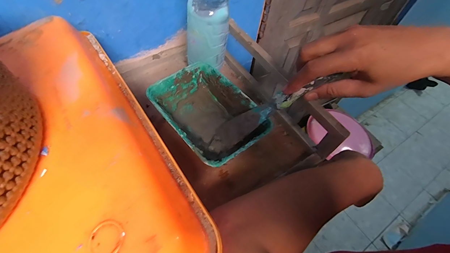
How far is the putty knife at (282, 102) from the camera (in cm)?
29.9
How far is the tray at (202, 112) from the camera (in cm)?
33.4
